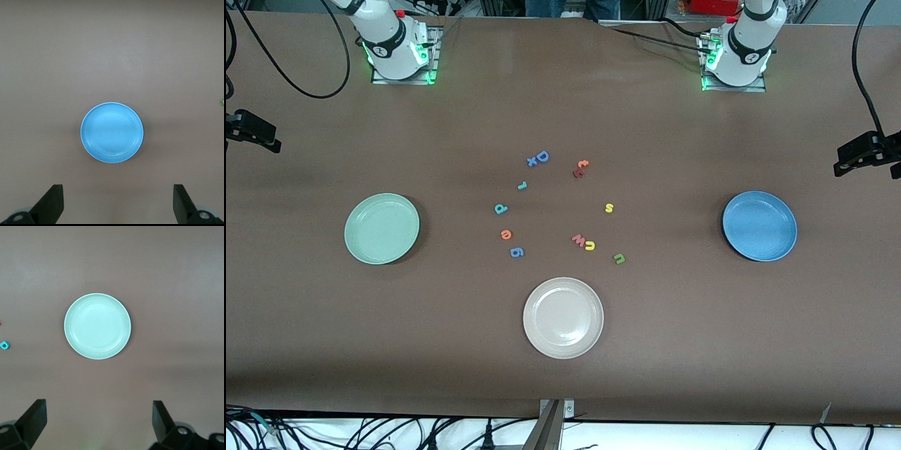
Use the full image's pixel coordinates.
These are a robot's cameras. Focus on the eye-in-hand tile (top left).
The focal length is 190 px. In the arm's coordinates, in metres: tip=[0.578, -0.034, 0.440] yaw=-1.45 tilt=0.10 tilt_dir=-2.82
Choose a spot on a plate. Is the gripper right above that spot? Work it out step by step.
Plate: pixel (112, 132)
Spot straight below the gripper: (124, 111)
Offset right in the picture ≈ -0.041 m
Offset up in the picture ≈ -0.071 m
Picture right, in the arm's axes = (cos(yaw), sin(yaw)) = (cos(-1.45), sin(-1.45)) = (0.121, -0.993)
Picture up, in the arm's axes = (-sin(yaw), cos(yaw)) = (0.993, 0.121)
Move = offset right × picture right + offset up × picture up = -0.041 × (0.121, -0.993) + (-0.071) × (0.993, 0.121) = (-0.075, 0.032) m
Goal = tip + move = (0.578, -0.034) + (-0.075, 0.032) = (0.503, -0.002) m
Distance to move = √((-0.075)² + 0.032²) = 0.082 m
Lined up (within 0.02 m)? 0.082 ≥ 0.02, so no
